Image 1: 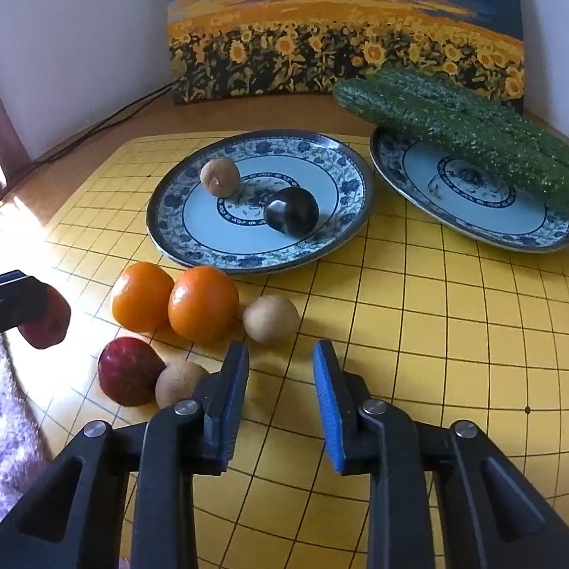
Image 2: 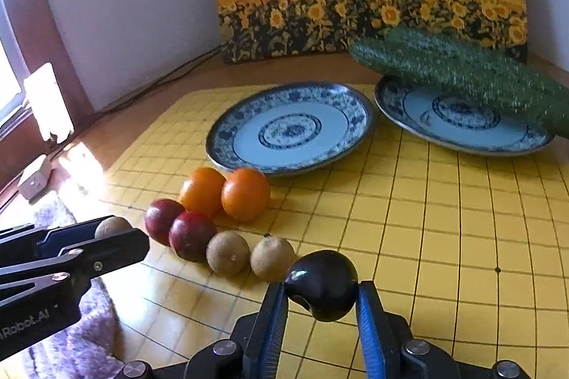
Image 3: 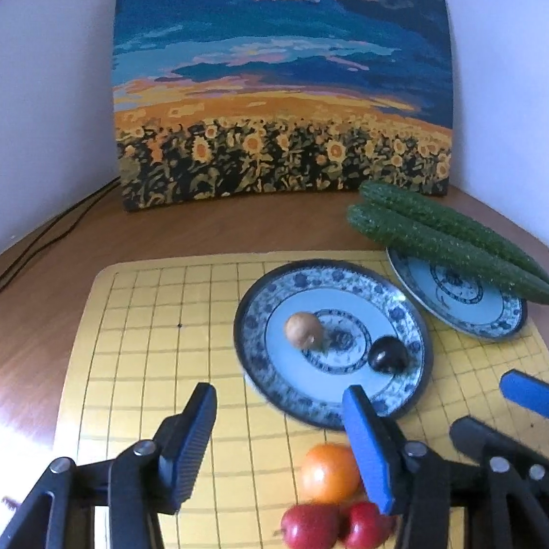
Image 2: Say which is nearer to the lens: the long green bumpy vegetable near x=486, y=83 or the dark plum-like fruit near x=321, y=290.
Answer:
The dark plum-like fruit
